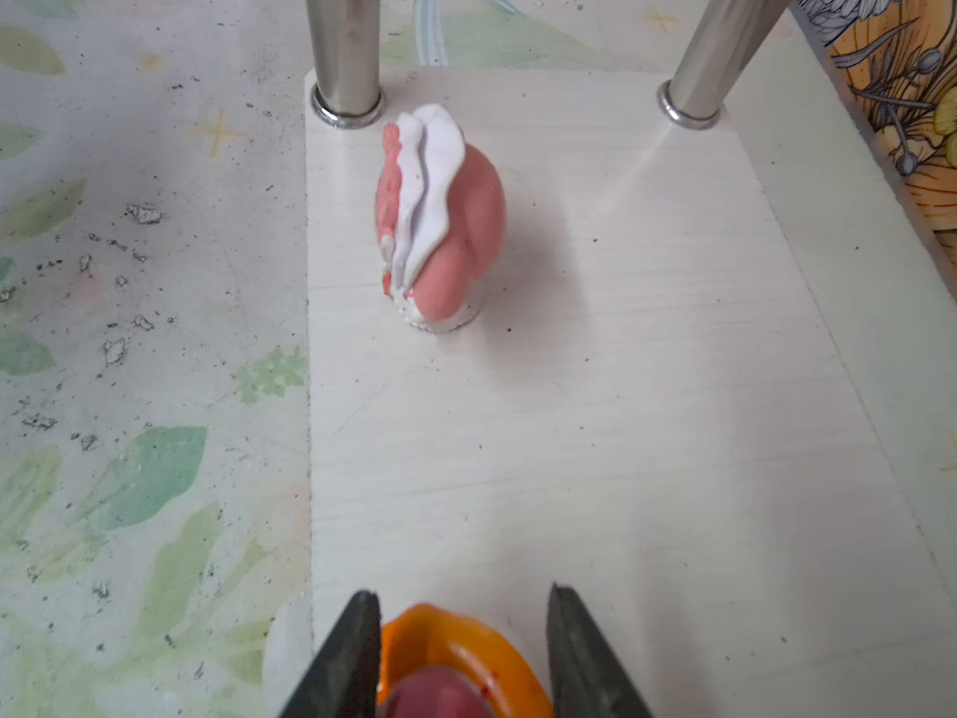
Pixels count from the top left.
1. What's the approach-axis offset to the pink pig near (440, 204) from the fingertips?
about 6.0 cm
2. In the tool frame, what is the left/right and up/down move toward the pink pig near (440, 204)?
0.4 cm left, 6.0 cm up
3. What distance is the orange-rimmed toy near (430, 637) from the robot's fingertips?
about 1.0 cm
